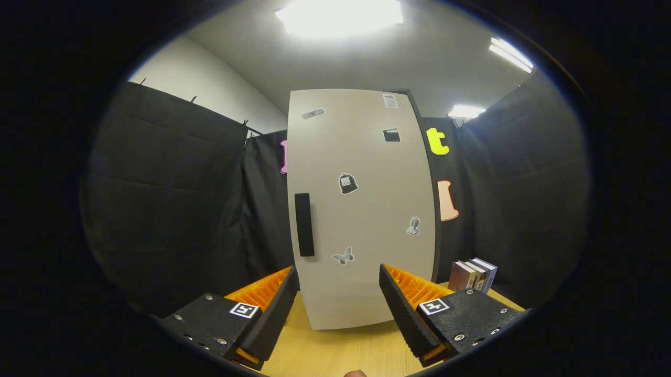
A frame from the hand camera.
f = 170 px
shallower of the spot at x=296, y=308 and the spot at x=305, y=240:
the spot at x=305, y=240
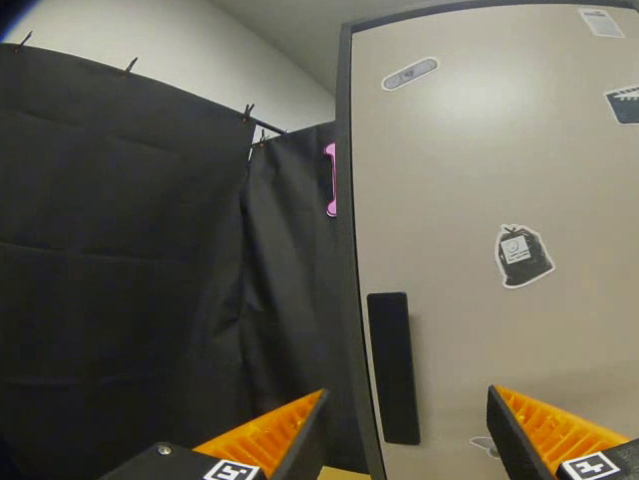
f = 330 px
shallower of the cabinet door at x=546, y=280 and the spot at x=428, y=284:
the cabinet door at x=546, y=280
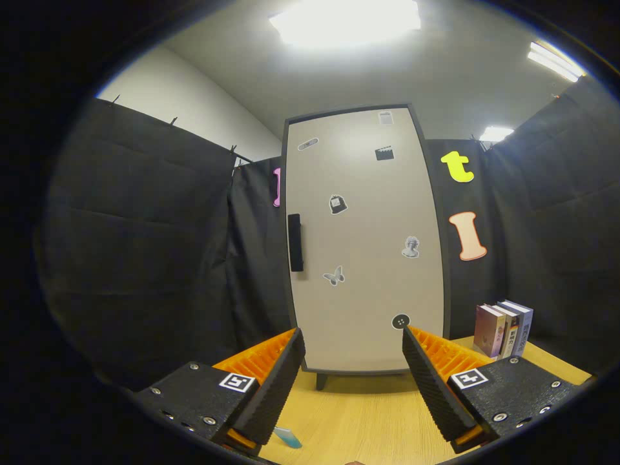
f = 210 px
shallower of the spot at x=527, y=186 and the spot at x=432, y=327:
the spot at x=432, y=327
